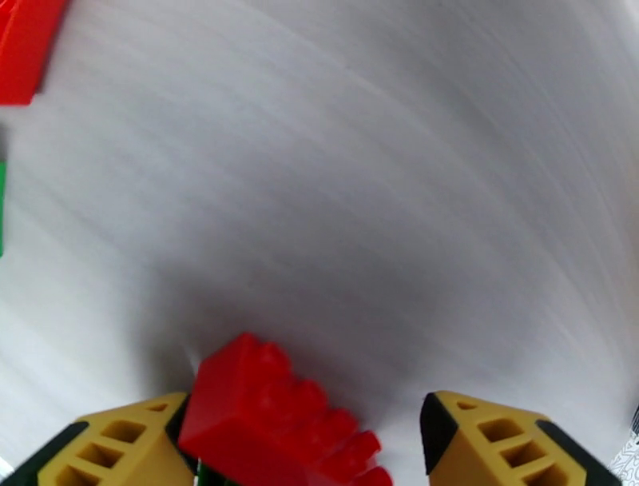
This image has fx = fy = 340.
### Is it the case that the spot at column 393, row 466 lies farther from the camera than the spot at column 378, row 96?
Yes

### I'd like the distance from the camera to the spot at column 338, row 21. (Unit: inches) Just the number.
2.5

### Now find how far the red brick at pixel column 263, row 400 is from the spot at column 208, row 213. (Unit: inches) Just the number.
1.7

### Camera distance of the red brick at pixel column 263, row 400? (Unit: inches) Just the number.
2.4

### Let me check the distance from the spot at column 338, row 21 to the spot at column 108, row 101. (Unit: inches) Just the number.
2.2

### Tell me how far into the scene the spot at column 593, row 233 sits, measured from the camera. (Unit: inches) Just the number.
3.4

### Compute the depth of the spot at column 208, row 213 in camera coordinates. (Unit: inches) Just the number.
2.9

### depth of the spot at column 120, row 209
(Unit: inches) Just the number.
2.8

